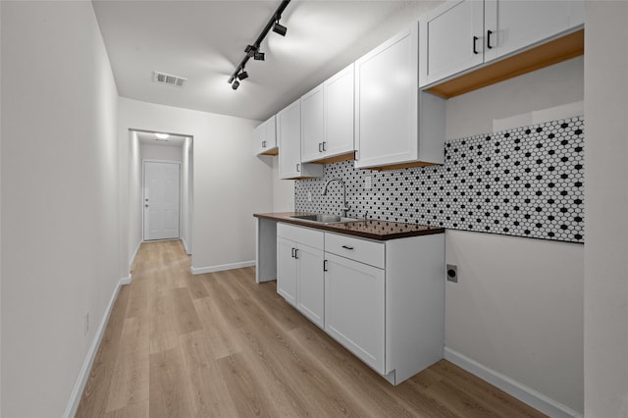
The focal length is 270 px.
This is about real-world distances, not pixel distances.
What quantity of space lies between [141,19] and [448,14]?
7.03ft

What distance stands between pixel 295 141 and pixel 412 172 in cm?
149

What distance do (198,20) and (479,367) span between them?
123 inches

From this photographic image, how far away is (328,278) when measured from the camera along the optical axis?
83.7 inches

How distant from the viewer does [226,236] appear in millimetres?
4328

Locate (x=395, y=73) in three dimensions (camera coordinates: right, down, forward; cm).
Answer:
(56, -94, 186)

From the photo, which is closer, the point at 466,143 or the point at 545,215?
the point at 545,215

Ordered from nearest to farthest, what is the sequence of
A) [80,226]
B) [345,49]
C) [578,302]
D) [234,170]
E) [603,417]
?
1. [603,417]
2. [578,302]
3. [80,226]
4. [345,49]
5. [234,170]

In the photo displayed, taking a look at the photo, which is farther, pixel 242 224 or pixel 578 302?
pixel 242 224

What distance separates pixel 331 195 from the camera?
3211mm

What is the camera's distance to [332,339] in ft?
7.22

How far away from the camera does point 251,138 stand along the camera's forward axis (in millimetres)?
4508

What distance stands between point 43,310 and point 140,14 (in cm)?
205

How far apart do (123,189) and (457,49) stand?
4.05 meters

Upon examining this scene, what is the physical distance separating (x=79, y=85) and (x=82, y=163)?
46 centimetres

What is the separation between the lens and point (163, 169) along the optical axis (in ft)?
22.8

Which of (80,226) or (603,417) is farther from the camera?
(80,226)

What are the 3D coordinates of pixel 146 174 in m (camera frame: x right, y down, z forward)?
(-4.16, -0.87, 6.73)

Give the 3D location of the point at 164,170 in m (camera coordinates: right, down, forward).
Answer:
(-3.85, -1.00, 6.96)

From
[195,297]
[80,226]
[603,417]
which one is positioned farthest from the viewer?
[195,297]

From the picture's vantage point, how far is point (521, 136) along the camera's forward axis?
1531mm

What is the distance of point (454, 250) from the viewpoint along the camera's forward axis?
1.87m

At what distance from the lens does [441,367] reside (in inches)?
72.5
